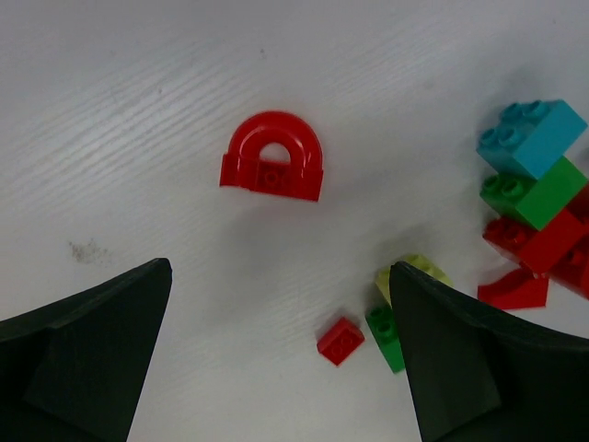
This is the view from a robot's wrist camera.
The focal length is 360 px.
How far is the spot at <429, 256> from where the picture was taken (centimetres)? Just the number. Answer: 20.4
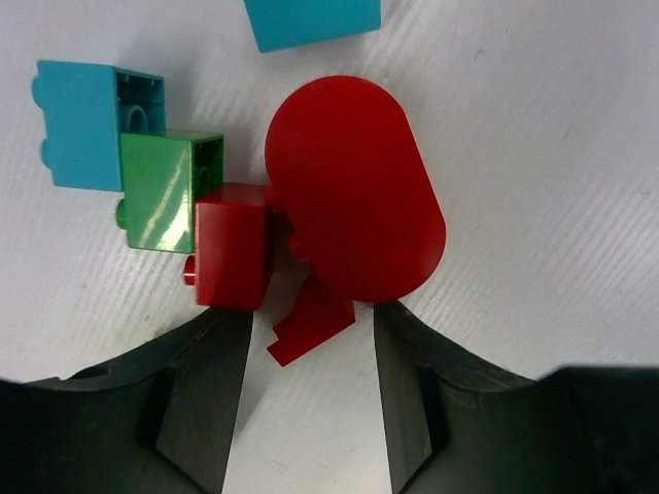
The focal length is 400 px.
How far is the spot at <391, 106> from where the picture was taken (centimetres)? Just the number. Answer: 9.7
